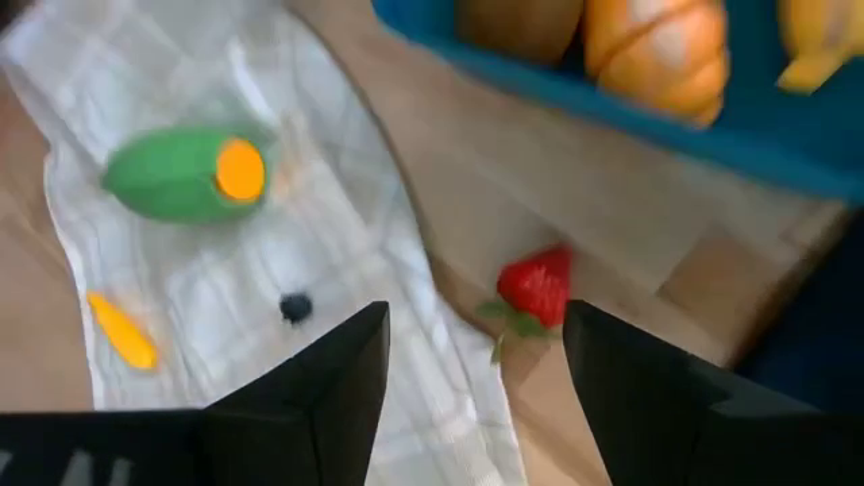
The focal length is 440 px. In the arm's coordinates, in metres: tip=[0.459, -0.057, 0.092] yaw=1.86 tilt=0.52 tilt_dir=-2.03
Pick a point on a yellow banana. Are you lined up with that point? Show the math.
Yellow banana: at (820, 22)
Spot straight below the gripper: (533, 289)
Offset right in the image: about 0.089 m
Offset up in the image: about 0.089 m
Image right, in the arm's axes = (cos(yaw), sin(yaw)) = (cos(1.86), sin(1.86)) = (-0.285, 0.958)
Image up, in the arm's axes = (-sin(yaw), cos(yaw)) = (-0.958, -0.285)
Move = offset right * image right + offset up * image up = 0.089 * (-0.285, 0.958) + 0.089 * (-0.958, -0.285) = (-0.111, 0.060) m
New position = tip + move = (0.459, -0.057) + (-0.111, 0.060) = (0.348, 0.003) m
Length of the move = sqrt((-0.111)^2 + 0.060^2) = 0.126 m
Lined up (within 0.02 m)? 0.126 >= 0.02, so no
